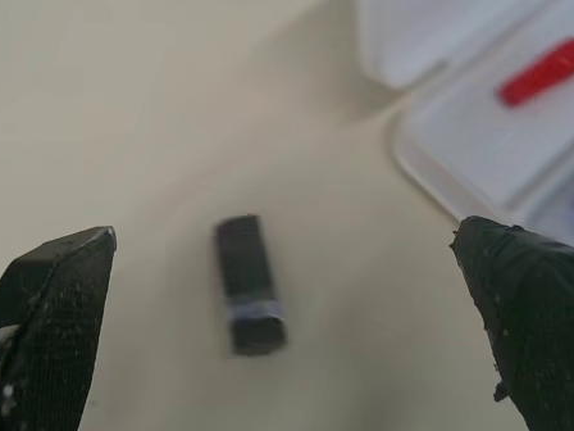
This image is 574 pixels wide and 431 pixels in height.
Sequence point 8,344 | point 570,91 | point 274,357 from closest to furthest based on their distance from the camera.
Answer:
point 8,344
point 274,357
point 570,91

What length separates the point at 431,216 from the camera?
17.4 centimetres

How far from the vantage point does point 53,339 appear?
0.07 meters

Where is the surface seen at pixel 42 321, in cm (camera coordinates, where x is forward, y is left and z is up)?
(6.4, 3.2, -1.4)

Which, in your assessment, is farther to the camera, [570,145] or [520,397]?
[570,145]

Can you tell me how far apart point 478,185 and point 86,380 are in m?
0.14

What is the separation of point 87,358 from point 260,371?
0.07 metres

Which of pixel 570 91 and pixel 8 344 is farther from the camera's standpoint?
pixel 570 91

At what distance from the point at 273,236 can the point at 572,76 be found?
4.96 inches

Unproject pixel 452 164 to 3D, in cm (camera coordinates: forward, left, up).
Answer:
(18.0, -5.7, 1.8)

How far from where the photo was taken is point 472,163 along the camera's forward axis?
7.11 inches

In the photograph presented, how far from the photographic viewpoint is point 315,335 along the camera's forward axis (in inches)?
6.10

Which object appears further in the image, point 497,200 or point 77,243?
point 497,200

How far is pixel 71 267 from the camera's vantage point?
0.08 metres

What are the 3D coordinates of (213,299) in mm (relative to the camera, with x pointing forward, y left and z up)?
(161, 24, -27)

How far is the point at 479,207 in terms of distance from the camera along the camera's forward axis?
0.571 ft

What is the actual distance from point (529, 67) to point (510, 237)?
0.13 meters

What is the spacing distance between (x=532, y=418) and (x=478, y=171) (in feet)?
0.37

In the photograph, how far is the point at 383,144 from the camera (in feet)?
0.61

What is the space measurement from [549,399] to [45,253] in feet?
0.26

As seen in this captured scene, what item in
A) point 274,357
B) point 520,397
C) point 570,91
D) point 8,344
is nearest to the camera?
point 8,344

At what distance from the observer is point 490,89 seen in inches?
7.51

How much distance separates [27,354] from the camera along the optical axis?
0.06 m
